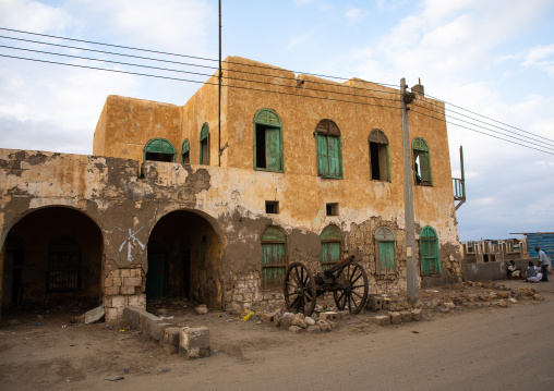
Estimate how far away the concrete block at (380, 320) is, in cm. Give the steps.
Edges: (373, 320), (390, 319)
Actual size ≈ 37.7 cm
Apparent size = sqrt((390 - 373)^2 + (320 - 319)^2) = 17 px
Focal length ≈ 390 px
Distance = focal length * actual size / apparent size = 390 * 37.7 / 17 = 864.9 cm
